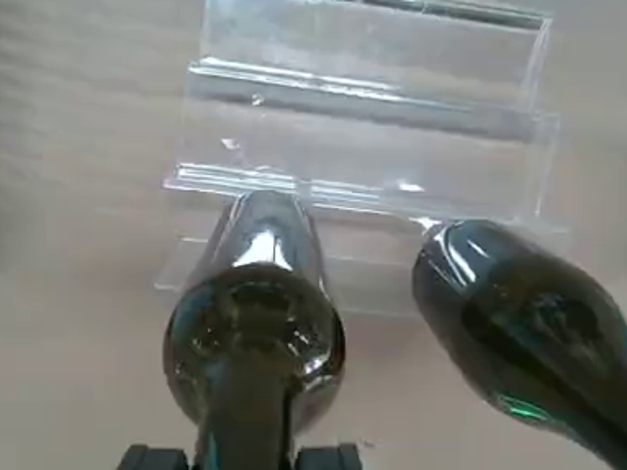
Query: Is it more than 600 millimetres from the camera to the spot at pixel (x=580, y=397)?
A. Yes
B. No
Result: B
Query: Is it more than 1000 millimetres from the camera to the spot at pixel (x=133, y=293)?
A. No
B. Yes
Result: A
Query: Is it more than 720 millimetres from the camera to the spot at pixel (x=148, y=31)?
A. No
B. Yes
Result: A
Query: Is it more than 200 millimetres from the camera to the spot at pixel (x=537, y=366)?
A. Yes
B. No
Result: A
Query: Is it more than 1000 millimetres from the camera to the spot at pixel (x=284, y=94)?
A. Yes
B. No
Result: B
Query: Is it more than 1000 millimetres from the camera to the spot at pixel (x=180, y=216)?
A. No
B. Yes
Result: A
